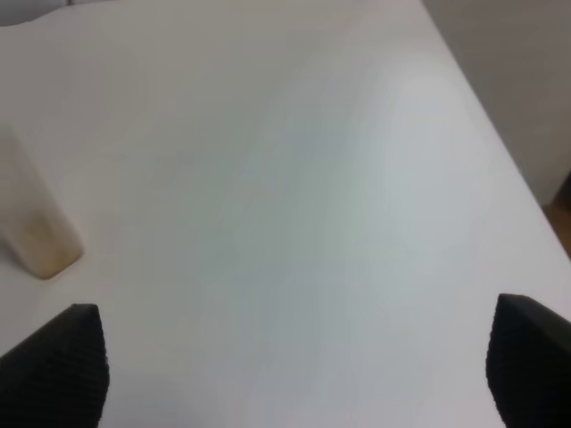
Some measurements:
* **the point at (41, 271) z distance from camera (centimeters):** 40.0
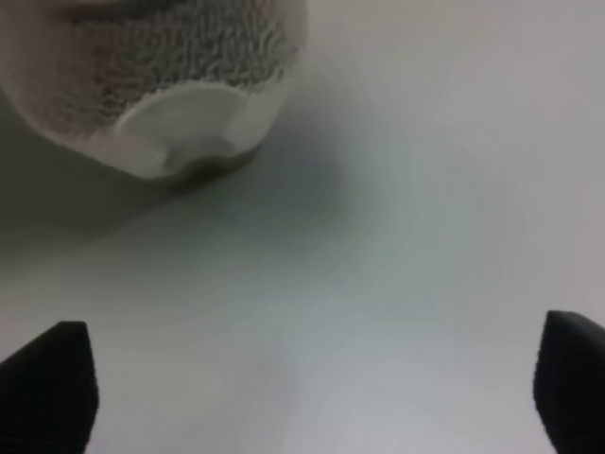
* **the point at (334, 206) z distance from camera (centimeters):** 19.6
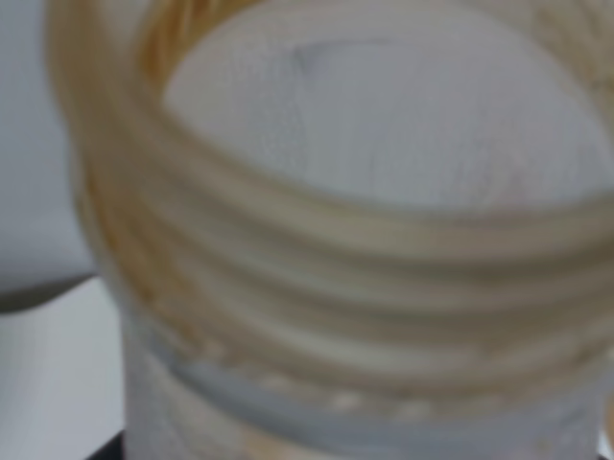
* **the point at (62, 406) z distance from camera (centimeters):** 23.6
